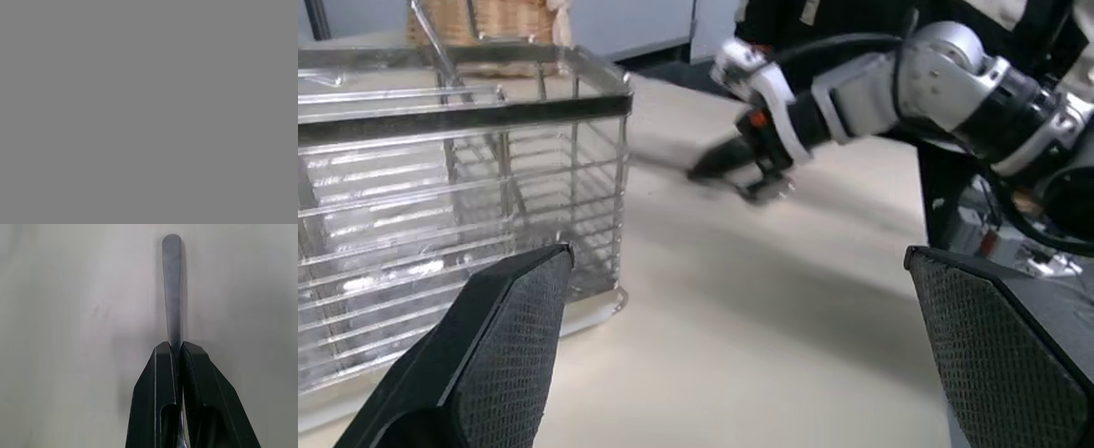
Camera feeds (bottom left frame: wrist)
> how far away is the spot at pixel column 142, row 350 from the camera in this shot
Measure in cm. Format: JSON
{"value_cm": 10.7}
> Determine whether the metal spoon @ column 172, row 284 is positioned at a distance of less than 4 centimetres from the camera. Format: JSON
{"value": false}
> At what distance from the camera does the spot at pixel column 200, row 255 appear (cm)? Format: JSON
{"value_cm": 11.6}
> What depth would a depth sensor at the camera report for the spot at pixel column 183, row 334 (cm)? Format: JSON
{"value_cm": 10.3}
